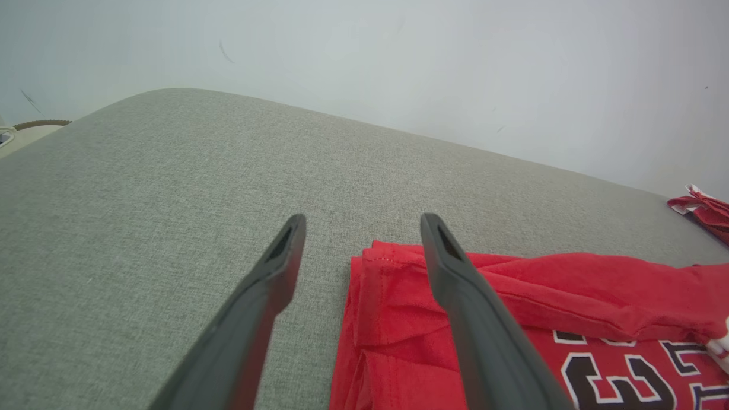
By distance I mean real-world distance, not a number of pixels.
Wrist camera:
Prompt: how far between the spot at (x=128, y=11) and the spot at (x=200, y=49)
Response: 132 millimeters

Prompt: Depth ordering question: the spot at (x=110, y=276) in front of the spot at (x=200, y=49) relative to the camera?
Response: yes

Prompt: Of the spot at (x=230, y=229) and the spot at (x=86, y=363), is the latter farther from the camera?
Response: no

Prompt: Which is farther out, the spot at (x=571, y=111) or the spot at (x=40, y=339)?
Response: the spot at (x=571, y=111)

Prompt: Let me know the depth of the spot at (x=128, y=11).
Response: 457 millimeters

Prompt: how far is the spot at (x=230, y=229) from the spot at (x=571, y=111) in real life
Response: 653 millimeters

Prompt: Please give distance of the spot at (x=110, y=276) from the spot at (x=40, y=339).
Response: 40 millimeters

